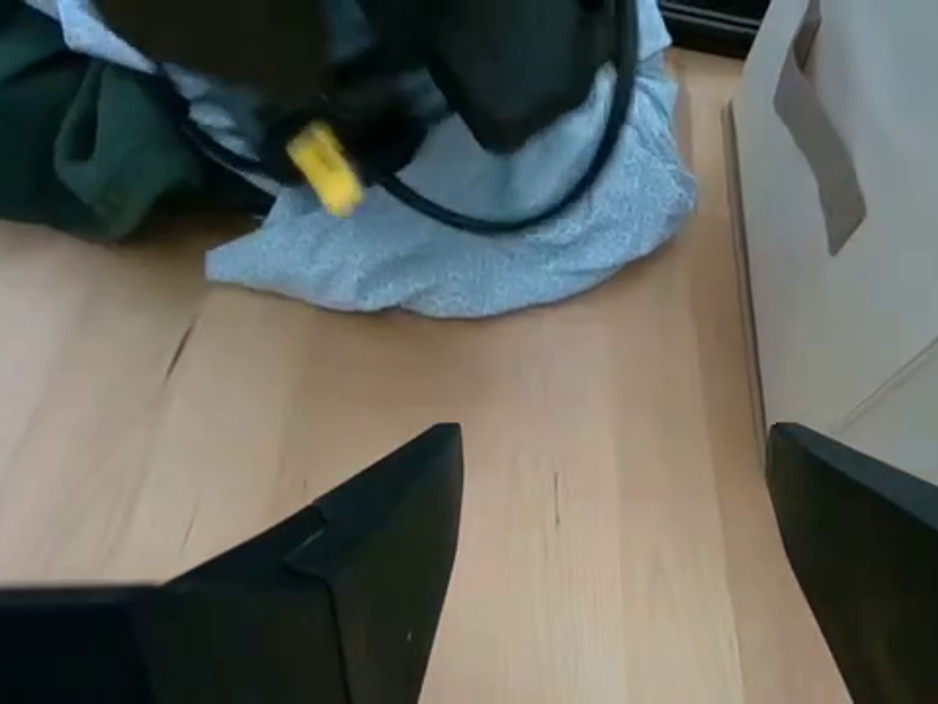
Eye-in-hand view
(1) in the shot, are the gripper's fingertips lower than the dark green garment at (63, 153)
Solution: Yes.
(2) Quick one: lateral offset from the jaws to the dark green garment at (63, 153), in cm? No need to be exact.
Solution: 20 cm to the left.
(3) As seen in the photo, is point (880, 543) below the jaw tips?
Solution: Yes.
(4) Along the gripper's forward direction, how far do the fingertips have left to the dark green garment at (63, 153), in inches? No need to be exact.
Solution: About 6 in.
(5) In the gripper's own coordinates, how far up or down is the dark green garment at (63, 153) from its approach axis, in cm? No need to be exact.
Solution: 4 cm up.
